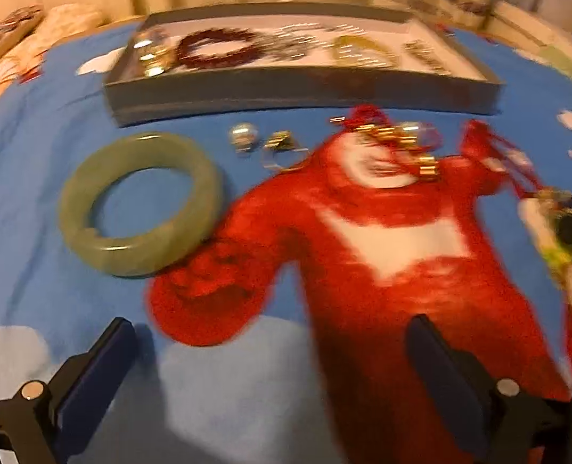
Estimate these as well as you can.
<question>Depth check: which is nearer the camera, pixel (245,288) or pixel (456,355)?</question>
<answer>The nearer one is pixel (456,355).</answer>
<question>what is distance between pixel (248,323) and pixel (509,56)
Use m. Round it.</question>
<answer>Straight line: 0.51 m.</answer>
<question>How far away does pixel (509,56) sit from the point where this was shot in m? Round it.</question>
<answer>Maybe 0.35 m.</answer>
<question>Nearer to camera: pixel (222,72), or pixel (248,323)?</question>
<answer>That's pixel (248,323).</answer>
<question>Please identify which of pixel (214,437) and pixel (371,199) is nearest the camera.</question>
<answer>pixel (214,437)</answer>
